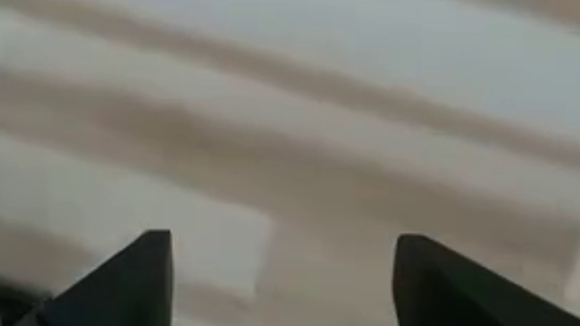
- depth at point (320, 173): 9 inches
- point (219, 156) z-depth: 9 inches
- depth to point (167, 104): 9 inches
- sensor-to-point (7, 45) distance: 9 inches
- point (219, 280) depth value: 10 inches
- point (391, 106) depth value: 9 inches
